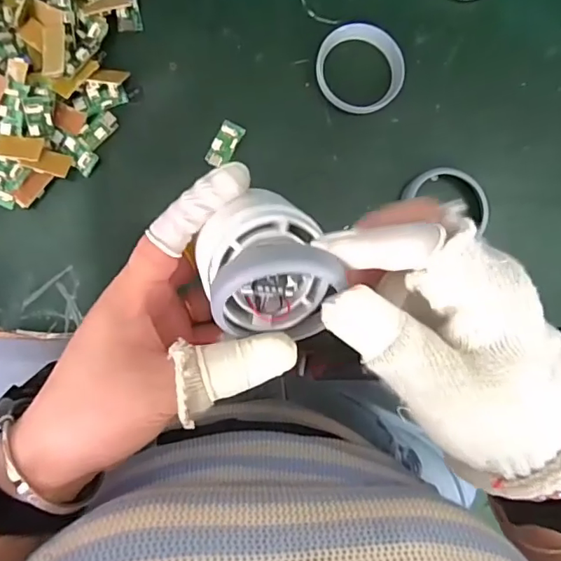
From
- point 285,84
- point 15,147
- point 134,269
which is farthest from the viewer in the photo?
point 285,84

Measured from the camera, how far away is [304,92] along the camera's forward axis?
35.7 cm

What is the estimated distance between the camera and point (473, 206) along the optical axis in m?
0.360

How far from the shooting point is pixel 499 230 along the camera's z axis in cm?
36.6

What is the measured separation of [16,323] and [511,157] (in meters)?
0.348

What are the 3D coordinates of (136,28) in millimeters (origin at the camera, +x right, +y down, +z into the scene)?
(-94, -165, 336)

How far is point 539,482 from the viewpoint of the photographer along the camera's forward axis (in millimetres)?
227

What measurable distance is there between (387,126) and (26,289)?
261 millimetres

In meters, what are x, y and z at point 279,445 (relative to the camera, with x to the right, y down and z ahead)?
(-0.001, 0.106, 0.339)

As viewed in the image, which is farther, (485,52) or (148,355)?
(485,52)

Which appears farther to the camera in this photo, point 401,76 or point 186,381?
point 401,76

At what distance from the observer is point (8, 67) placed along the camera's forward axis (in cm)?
31.8

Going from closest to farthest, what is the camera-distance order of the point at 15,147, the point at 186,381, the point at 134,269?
the point at 186,381 → the point at 134,269 → the point at 15,147

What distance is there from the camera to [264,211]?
22.5 centimetres

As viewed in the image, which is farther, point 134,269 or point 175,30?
point 175,30

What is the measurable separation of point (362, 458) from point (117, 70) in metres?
0.295

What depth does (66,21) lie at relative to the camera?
1.047 feet

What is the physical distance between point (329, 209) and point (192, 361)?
168 mm

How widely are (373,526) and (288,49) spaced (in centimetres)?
29.7

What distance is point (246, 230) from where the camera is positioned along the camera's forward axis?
22.3 cm

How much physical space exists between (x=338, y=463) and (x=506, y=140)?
0.251 m

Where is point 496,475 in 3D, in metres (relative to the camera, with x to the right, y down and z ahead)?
(0.094, 0.085, 0.233)

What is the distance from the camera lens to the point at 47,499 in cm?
23.6
